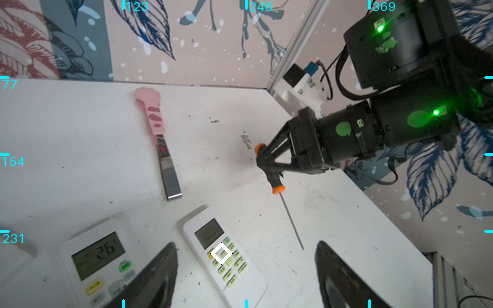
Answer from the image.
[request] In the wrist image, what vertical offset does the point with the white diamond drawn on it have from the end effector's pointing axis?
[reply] down: 13.2 centimetres
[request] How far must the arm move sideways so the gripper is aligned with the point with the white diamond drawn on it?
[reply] left: 3.1 centimetres
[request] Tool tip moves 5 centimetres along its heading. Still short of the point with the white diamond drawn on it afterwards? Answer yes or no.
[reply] yes
